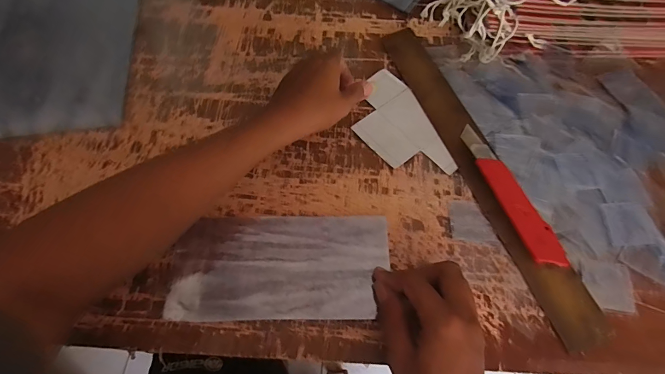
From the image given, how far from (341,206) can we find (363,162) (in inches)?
2.48

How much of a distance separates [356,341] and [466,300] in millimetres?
111

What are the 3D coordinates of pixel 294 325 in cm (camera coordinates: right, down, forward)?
(-3.7, 13.5, 34.7)

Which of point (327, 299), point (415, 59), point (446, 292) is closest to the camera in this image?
point (446, 292)

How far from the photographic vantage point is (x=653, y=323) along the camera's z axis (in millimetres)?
347

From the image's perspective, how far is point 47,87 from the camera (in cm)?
44.2

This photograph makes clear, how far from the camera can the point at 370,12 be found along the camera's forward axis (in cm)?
55.5

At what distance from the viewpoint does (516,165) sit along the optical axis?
418mm

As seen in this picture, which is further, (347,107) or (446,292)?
(347,107)

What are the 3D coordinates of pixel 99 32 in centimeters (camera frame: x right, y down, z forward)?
(-32.7, -21.6, 49.9)

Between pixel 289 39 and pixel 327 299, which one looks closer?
pixel 327 299

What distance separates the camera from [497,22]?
473mm

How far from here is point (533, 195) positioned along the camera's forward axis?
40.4cm

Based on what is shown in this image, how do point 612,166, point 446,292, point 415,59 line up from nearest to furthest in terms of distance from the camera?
point 446,292 < point 612,166 < point 415,59

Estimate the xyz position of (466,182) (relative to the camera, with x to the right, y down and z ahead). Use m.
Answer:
(0.156, -0.006, 0.416)

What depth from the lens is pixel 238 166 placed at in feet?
1.115

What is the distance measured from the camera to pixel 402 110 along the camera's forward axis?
18.00 inches

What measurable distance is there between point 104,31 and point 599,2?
25.89 inches

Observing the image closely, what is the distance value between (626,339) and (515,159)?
8.11 inches

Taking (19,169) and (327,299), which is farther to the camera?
(19,169)

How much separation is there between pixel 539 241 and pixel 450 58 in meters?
0.280

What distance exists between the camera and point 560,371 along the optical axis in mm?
331

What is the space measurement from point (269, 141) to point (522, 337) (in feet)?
1.014
